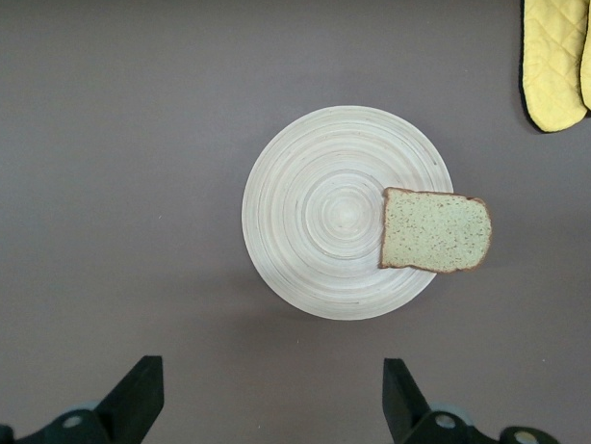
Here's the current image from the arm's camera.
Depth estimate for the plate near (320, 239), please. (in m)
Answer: 0.548 metres
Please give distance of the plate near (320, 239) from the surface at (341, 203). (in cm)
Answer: 6.1 centimetres
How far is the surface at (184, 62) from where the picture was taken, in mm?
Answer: 537 millimetres
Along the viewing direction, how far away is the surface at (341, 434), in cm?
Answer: 58.2 centimetres
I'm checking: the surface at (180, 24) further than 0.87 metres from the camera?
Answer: no
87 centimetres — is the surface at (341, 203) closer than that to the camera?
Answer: yes
